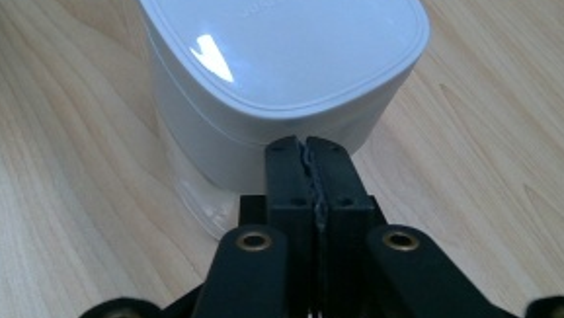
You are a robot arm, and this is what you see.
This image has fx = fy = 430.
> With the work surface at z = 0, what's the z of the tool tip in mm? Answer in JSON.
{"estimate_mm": 101}
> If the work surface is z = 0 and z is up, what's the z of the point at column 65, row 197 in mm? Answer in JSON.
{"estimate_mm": 0}
